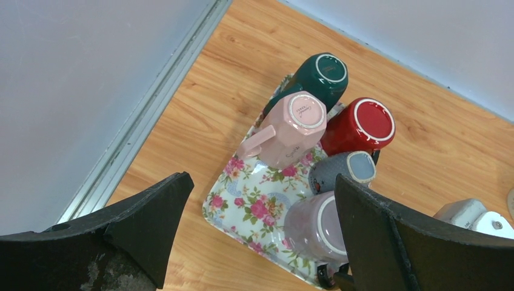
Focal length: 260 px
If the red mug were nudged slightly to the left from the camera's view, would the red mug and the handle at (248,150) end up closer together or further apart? closer together
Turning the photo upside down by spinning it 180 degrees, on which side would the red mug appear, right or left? left
